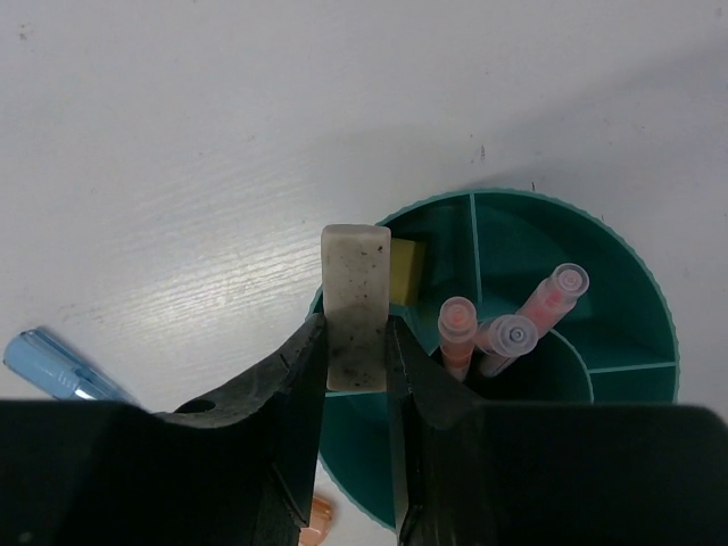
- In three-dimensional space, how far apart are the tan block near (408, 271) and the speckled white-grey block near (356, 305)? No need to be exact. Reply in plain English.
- roughly 8 cm
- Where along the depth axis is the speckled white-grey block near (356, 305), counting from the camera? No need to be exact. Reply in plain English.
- Somewhere near 14 cm.
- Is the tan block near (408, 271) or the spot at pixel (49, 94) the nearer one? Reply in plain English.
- Should be the tan block near (408, 271).
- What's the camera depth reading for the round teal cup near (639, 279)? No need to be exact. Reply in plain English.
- I'd estimate 17 cm.
